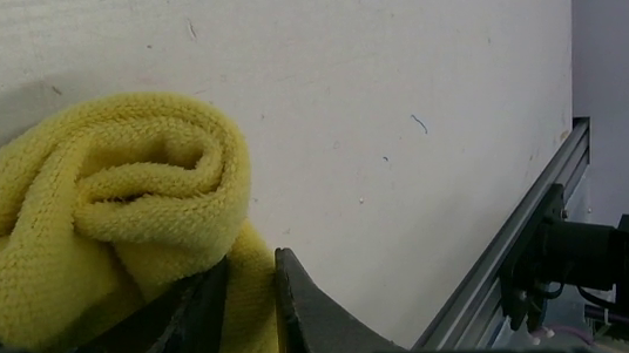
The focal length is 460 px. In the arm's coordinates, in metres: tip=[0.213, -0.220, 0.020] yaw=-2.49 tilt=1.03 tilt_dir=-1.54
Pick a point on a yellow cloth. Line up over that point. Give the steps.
Yellow cloth: at (116, 199)
Going straight down, the gripper lands at: (248, 255)
Gap right in the image ≈ -0.049 m
Gap up in the image ≈ 0.022 m
Image right, in the arm's axes = (cos(yaw), sin(yaw)) = (cos(-2.49), sin(-2.49)) = (-0.795, -0.606)
Image up, in the arm's axes = (-sin(yaw), cos(yaw)) = (0.606, -0.795)
Move = gap right × image right + gap up × image up = -0.049 × (-0.795, -0.606) + 0.022 × (0.606, -0.795) = (0.052, 0.012) m
Target = tip + move = (0.213, -0.220) + (0.052, 0.012) = (0.265, -0.208) m
Distance to move = √(0.052² + 0.012²) = 0.053 m
Already lined up (within 0.02 m)? 0.053 ≥ 0.02, so no
